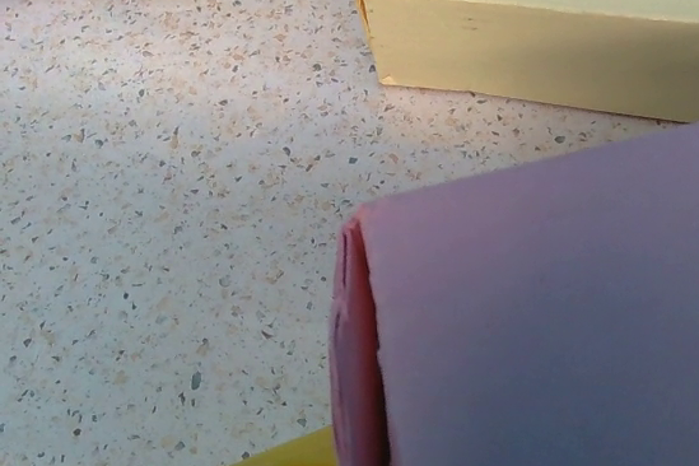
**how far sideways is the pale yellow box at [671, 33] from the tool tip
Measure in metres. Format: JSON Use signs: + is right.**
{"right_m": 0.073}

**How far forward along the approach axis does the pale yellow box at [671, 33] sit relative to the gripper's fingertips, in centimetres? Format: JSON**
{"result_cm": 8.8}

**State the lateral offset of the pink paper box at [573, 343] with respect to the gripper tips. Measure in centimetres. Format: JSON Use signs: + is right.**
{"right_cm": 1.3}

